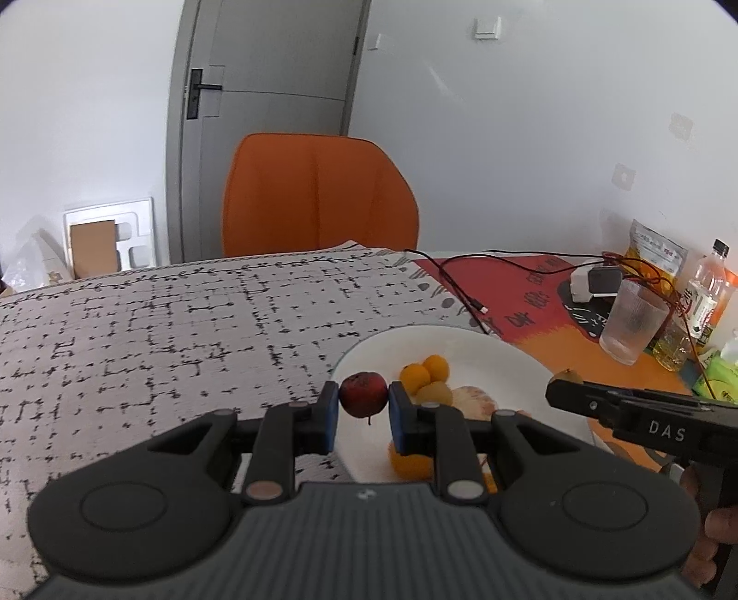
The Euclidean distance from the surface at (288, 376) to the surface at (344, 131) measures 63.4 inches.
Along the camera's viewing axis, the surface at (561, 308) is 19.7 inches out.
The estimated depth of the surface at (344, 131) from the camera is 61.9 inches.
